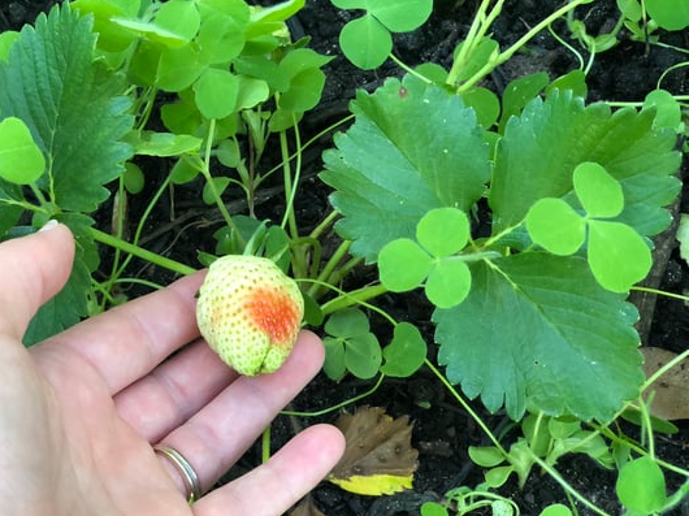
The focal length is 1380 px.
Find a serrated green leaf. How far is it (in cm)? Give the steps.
Position in the image: (542, 339)
Opposite edges: (436, 311), (638, 363)
Size in pixels = √((638 − 436)² + (363 − 311)²) = 209 px
Physical size ≈ 6.3 cm
Distance = focal length × physical size ÷ size in pixels = 1380 × 6.3 ÷ 209 = 41.6 cm
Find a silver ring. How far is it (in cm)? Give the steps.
Position in the image: (182, 469)
Opposite edges: (163, 445), (200, 497)
Size in pixels = √((200 − 163)² + (497 − 445)²) = 64 px
Physical size ≈ 2.0 cm
Distance = focal length × physical size ÷ size in pixels = 1380 × 2.0 ÷ 64 = 43.1 cm
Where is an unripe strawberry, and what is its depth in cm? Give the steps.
Position in the image: (250, 312)
Opposite edges: (232, 255), (268, 371)
Size in pixels = √((268 − 232)² + (371 − 255)²) = 121 px
Physical size ≈ 3.7 cm
Distance = focal length × physical size ÷ size in pixels = 1380 × 3.7 ÷ 121 = 42.2 cm
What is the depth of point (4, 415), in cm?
37.9
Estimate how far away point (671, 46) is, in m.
0.529
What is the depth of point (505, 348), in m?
0.419
